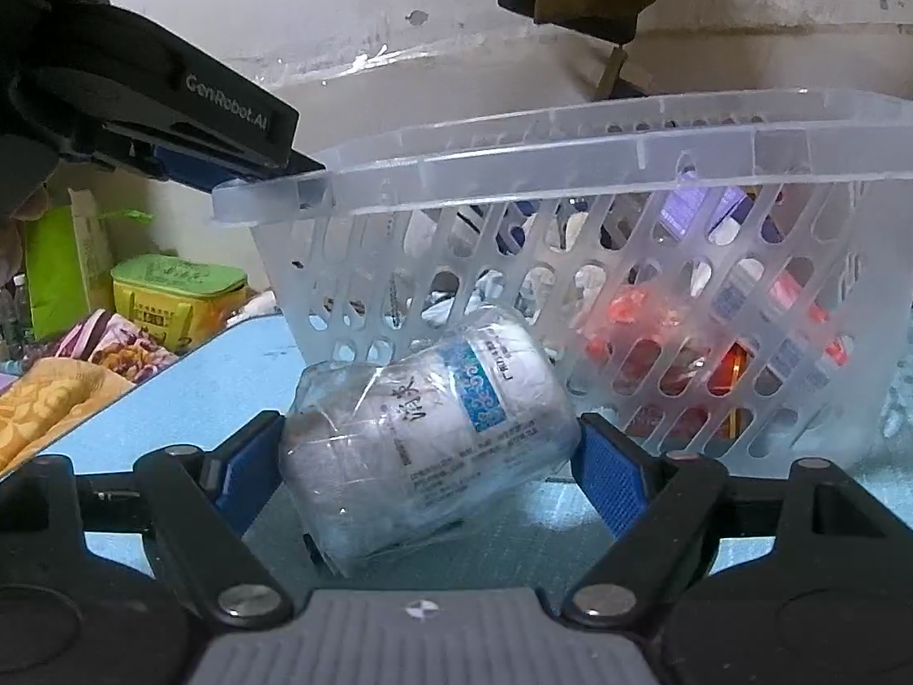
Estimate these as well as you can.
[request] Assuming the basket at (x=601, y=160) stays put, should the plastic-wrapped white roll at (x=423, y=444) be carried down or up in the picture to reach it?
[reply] Up
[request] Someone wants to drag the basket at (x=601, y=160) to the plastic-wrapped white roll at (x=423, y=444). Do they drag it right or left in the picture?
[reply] Left
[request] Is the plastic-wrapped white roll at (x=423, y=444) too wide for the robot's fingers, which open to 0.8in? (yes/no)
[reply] Yes
